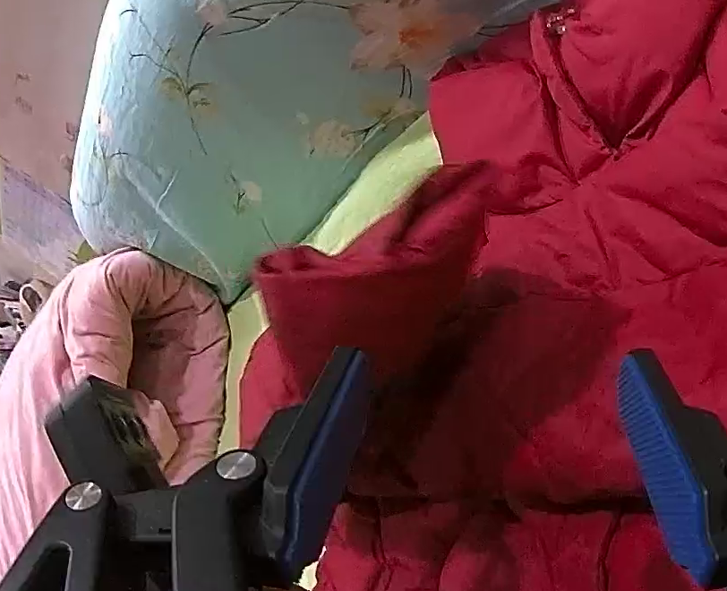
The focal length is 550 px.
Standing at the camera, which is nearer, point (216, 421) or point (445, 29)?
point (445, 29)

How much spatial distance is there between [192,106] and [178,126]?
42 mm

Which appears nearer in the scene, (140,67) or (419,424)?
(419,424)

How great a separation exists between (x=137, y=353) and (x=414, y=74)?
66.0cm

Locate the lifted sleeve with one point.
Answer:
(378,280)

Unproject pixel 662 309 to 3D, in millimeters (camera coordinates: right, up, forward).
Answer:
(123, -9, 207)

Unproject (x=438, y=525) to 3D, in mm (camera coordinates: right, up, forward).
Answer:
(40, -145, 324)

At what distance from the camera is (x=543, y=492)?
242 millimetres

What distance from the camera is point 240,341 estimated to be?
2.777 feet

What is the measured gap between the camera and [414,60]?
446 mm

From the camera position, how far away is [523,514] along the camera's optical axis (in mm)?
274

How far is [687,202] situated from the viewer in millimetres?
203

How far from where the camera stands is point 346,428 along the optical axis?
0.347 ft

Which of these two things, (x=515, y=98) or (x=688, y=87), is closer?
(x=688, y=87)

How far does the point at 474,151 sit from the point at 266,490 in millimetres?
349

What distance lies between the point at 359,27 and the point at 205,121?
8.53 inches

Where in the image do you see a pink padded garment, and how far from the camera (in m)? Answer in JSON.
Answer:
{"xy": [40, 444], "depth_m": 0.702}

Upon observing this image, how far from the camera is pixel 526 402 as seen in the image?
0.234 m

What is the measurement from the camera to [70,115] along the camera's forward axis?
1.010 metres
